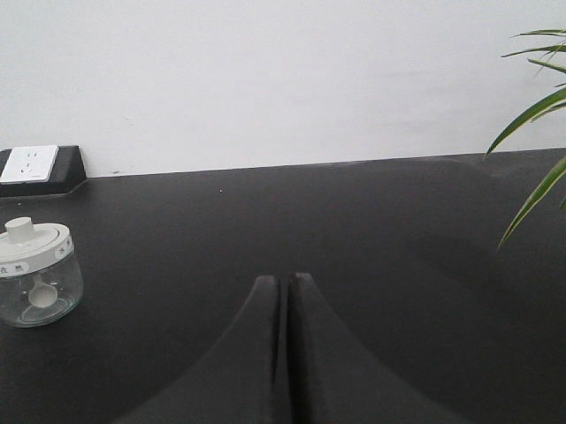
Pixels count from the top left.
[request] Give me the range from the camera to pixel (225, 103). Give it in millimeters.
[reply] 847 mm
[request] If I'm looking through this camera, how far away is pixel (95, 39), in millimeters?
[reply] 790 mm
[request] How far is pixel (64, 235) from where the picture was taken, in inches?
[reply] 17 in
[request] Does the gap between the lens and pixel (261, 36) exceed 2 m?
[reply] Nope
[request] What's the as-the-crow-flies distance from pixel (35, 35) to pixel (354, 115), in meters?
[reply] 0.60 m
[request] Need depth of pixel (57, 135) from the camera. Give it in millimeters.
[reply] 857 mm
